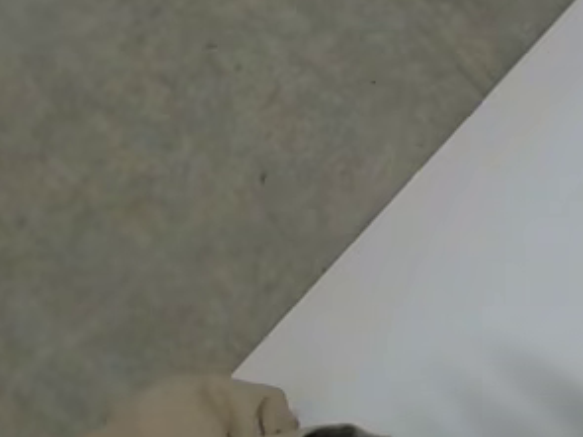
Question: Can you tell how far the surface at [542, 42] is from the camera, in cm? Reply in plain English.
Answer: Roughly 69.8 centimeters from the viewpoint.

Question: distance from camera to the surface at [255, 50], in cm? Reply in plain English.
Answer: It's roughly 66.4 centimeters from the lens.

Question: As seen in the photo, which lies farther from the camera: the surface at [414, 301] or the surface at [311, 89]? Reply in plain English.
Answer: The surface at [311, 89] is farther.

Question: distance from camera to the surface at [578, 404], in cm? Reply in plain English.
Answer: Estimated at 33.1 centimeters.

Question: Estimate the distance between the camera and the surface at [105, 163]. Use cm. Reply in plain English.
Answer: Around 65.6 centimeters.

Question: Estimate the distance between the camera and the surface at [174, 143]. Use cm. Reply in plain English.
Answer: It's 66.4 centimeters away.

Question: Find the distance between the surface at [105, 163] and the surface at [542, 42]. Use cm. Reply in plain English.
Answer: 40.7 centimeters or so.

